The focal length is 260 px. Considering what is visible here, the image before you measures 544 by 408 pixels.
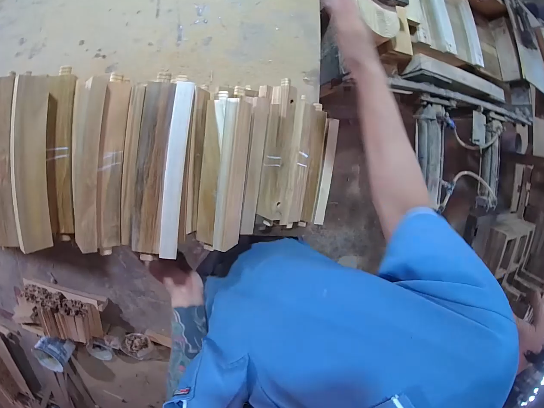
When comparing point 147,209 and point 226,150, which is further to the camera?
point 226,150

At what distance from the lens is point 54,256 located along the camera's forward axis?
1298mm

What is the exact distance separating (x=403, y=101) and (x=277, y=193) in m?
0.514

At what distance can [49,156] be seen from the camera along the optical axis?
0.247 m

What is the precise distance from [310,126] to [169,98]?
0.263m

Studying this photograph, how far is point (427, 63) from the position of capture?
54.5cm

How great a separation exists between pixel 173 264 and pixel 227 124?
0.259 m

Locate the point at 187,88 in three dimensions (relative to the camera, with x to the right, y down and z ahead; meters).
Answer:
(-0.095, -0.133, 0.273)

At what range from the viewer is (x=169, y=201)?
0.956 feet

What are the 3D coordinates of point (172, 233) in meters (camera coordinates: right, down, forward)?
(-0.118, 0.036, 0.299)

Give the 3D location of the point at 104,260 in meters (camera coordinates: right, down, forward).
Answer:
(-1.020, 0.370, 1.367)

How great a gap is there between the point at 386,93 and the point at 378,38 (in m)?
0.305

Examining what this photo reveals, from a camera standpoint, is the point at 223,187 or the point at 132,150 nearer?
the point at 132,150

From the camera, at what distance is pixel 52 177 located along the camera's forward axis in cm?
25.4

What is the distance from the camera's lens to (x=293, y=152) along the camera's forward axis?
429 mm

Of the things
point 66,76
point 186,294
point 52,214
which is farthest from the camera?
point 186,294

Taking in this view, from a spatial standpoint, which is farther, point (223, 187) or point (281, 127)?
point (281, 127)

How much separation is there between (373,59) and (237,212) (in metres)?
0.295

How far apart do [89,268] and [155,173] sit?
5.056 feet

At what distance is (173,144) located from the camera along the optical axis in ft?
0.918

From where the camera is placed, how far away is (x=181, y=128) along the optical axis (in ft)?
0.919

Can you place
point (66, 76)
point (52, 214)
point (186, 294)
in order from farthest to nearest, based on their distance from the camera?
point (186, 294)
point (52, 214)
point (66, 76)

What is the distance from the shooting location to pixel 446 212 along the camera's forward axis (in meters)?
1.657
